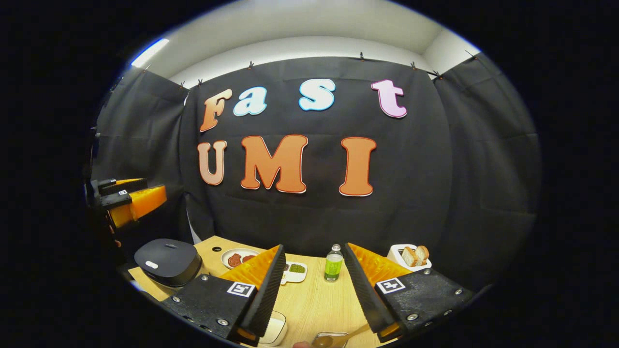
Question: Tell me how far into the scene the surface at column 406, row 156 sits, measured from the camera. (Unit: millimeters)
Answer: 648 mm

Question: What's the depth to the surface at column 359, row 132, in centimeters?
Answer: 69 cm

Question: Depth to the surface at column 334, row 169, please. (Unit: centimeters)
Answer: 71 cm

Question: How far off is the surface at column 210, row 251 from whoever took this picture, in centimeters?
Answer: 63 cm

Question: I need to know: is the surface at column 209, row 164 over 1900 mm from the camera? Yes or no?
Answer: No

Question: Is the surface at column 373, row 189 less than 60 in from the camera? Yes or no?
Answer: Yes

